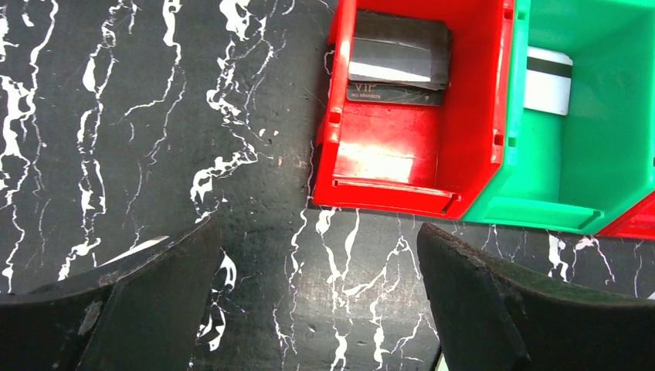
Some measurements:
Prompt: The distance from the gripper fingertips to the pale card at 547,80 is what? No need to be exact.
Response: I estimate 29 centimeters.

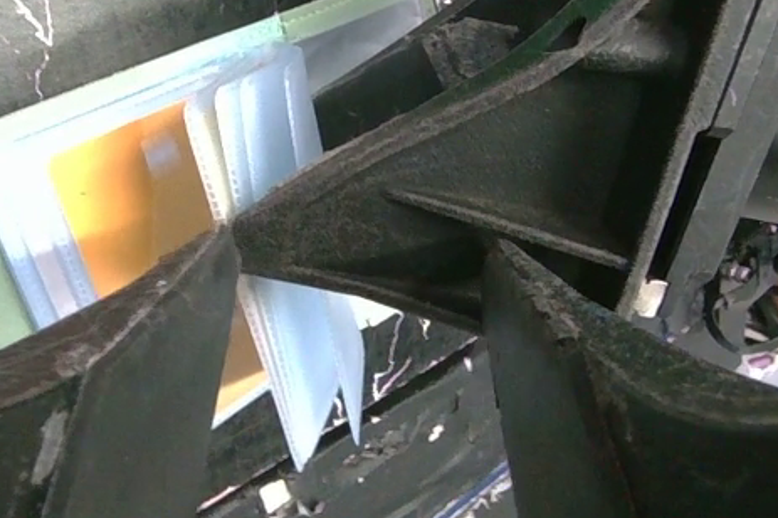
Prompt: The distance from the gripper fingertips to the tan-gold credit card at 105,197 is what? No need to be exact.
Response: I estimate 7 centimeters.

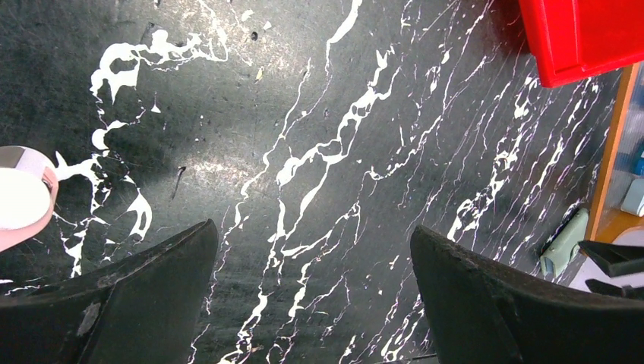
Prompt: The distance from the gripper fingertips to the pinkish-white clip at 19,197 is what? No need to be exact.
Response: I estimate 11 centimeters.

